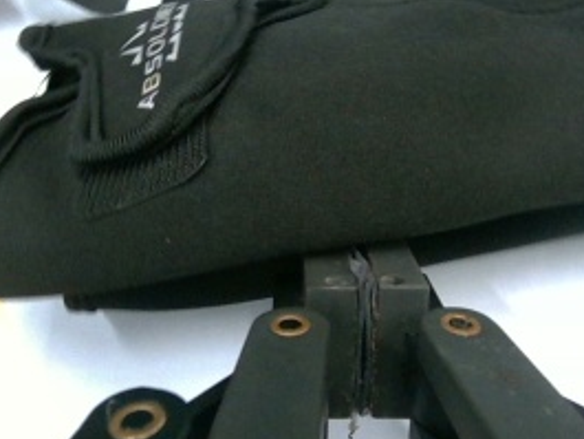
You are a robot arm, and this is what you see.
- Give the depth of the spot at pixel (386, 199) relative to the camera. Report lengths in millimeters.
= 87
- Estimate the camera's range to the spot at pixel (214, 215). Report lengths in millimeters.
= 88
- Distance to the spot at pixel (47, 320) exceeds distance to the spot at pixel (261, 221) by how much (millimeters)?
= 44
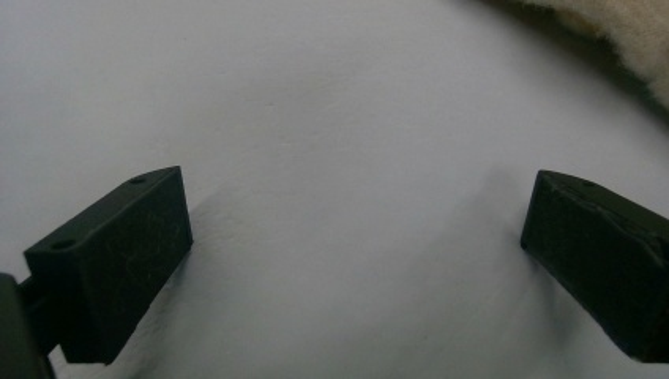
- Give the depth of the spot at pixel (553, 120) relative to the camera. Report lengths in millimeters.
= 117
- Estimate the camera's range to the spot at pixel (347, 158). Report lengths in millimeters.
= 109
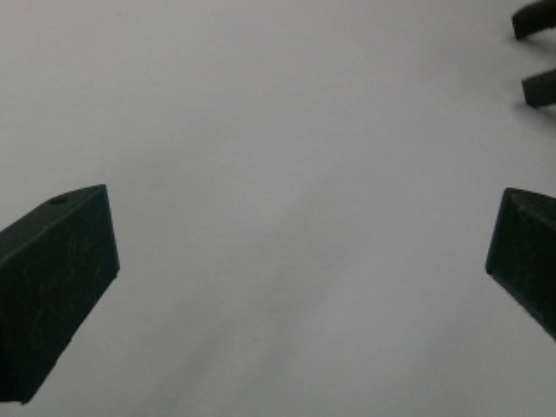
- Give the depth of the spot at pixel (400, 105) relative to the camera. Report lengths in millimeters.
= 252
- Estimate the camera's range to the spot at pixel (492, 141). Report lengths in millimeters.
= 244
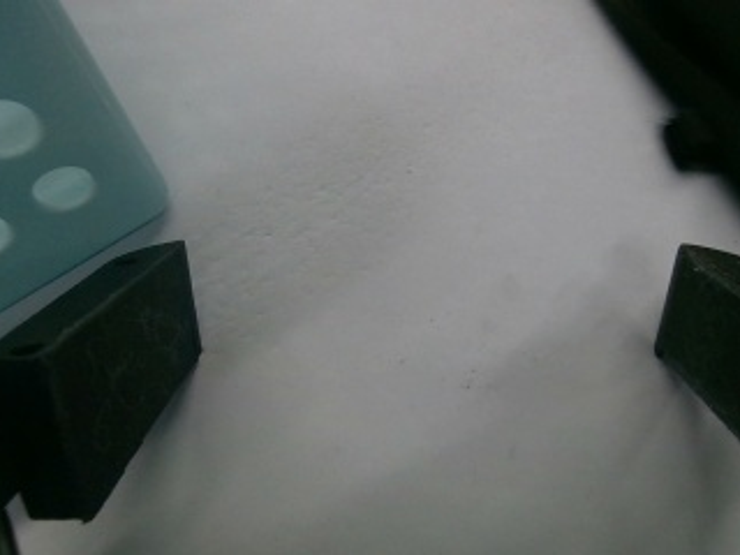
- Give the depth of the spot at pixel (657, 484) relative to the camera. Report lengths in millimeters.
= 87
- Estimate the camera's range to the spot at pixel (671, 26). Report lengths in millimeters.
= 125
